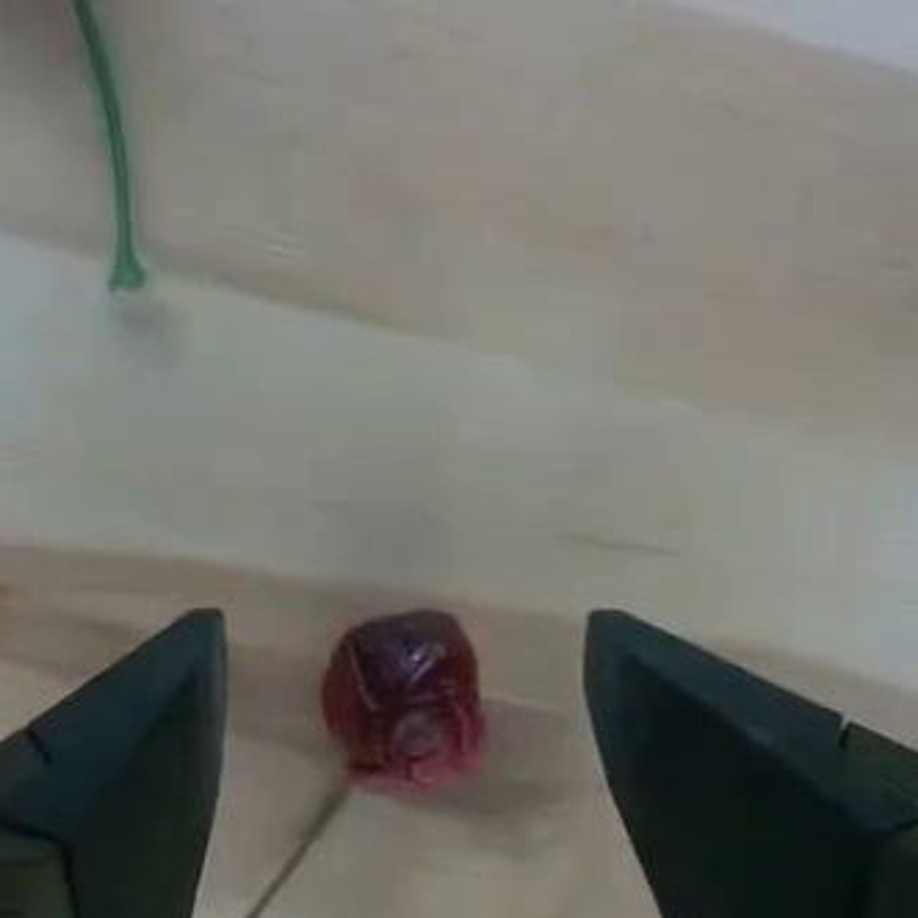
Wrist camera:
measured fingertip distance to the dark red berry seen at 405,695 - 0.4in
